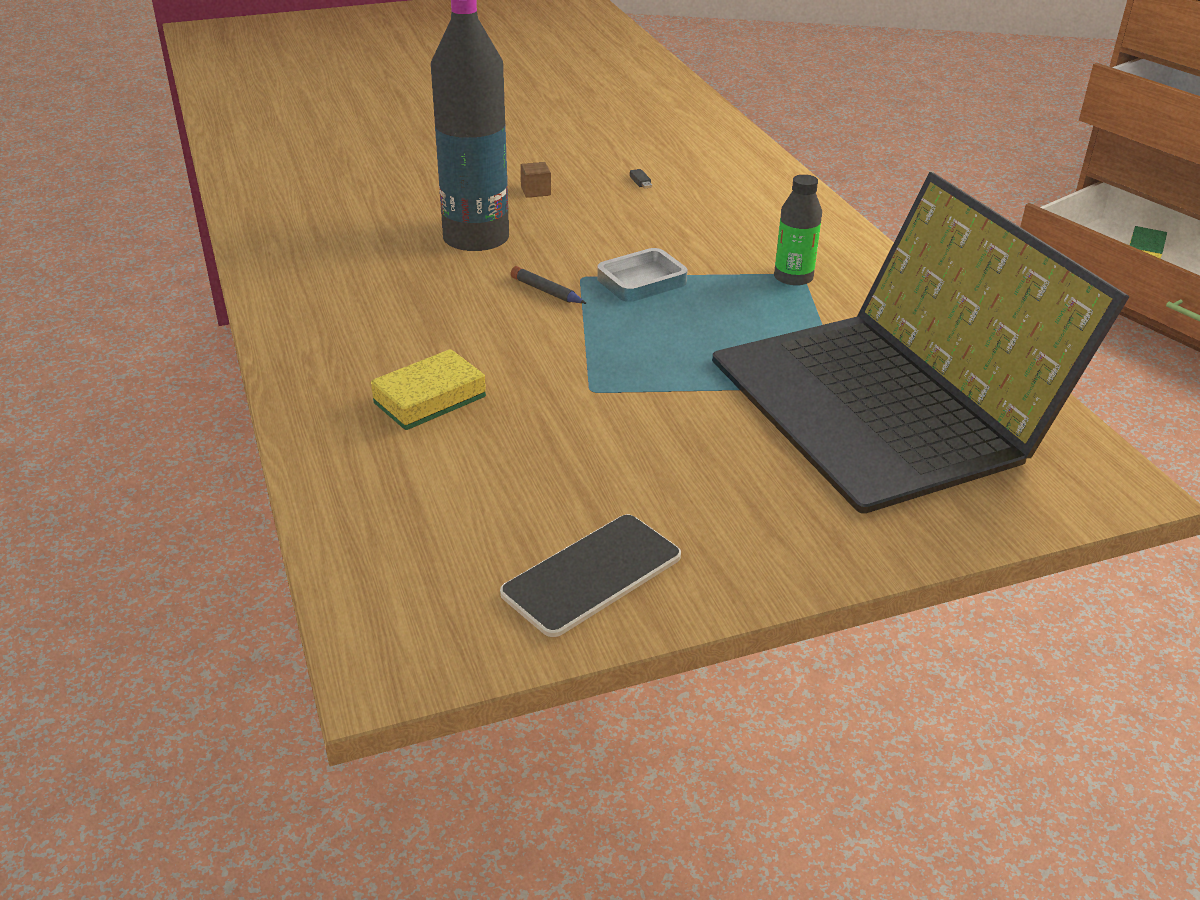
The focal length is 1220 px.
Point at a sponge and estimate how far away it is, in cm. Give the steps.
Position in the image: (428, 389)
Endpoints: (380, 408), (477, 370)
Apparent size = sqrt((477 - 380)^2 + (408 - 370)^2) = 104 px
Physical size ≈ 11.0 cm
Depth = focal length * physical size / apparent size = 1220 * 11.0 / 104 = 129.0 cm
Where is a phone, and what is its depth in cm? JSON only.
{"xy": [589, 575], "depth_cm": 108.2}
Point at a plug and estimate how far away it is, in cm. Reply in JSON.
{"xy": [640, 178], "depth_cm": 174.2}
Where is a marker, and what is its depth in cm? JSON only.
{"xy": [545, 285], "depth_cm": 148.6}
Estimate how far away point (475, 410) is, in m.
1.296
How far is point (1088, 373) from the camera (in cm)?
257.7
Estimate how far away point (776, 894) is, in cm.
158.0
